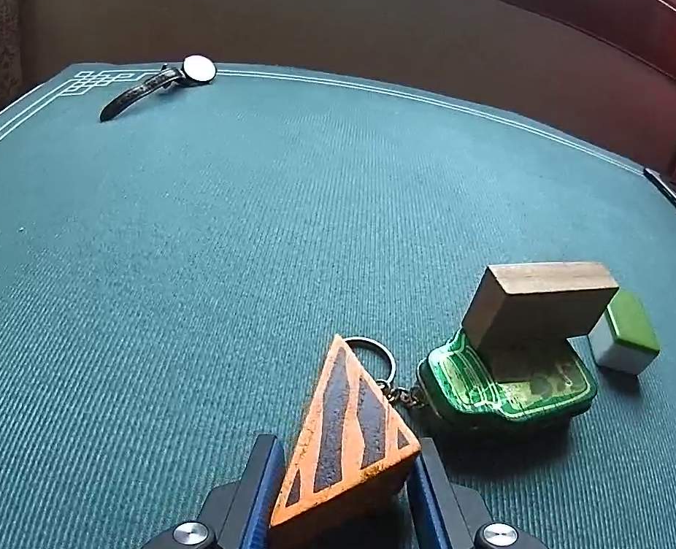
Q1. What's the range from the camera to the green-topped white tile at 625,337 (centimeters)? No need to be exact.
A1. 17 centimeters

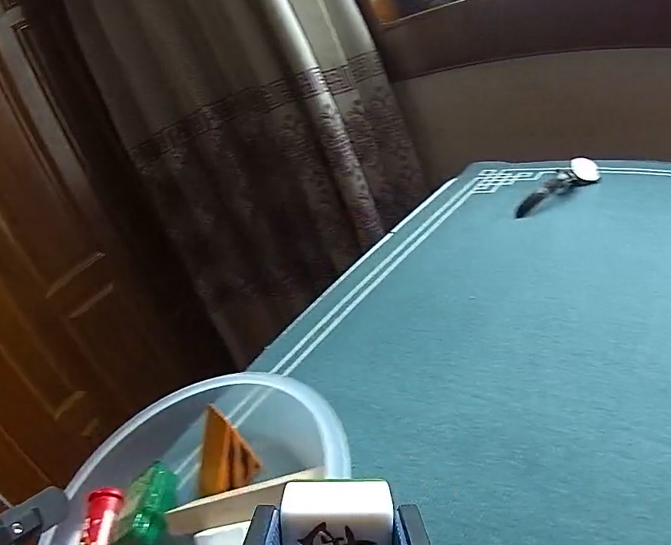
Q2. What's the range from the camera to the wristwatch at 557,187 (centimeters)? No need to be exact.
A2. 43 centimeters

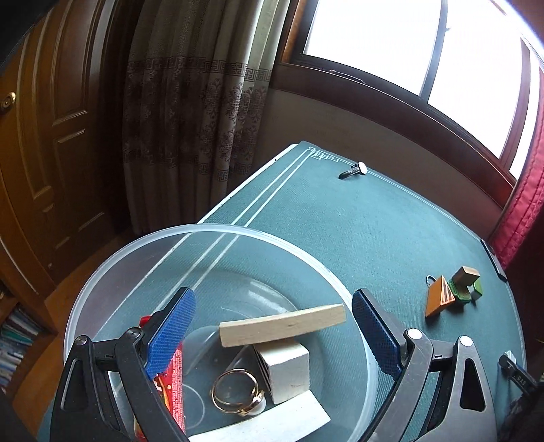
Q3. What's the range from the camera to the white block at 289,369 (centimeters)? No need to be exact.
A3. 11 centimeters

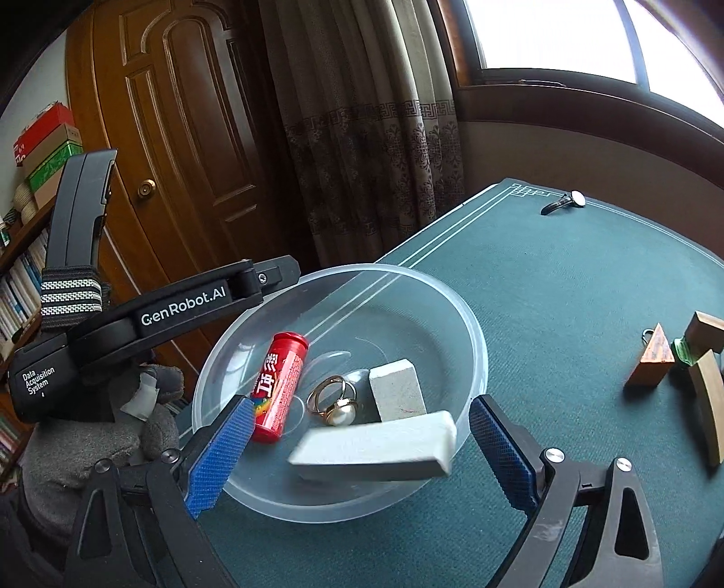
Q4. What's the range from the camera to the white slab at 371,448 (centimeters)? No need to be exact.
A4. 12 centimeters

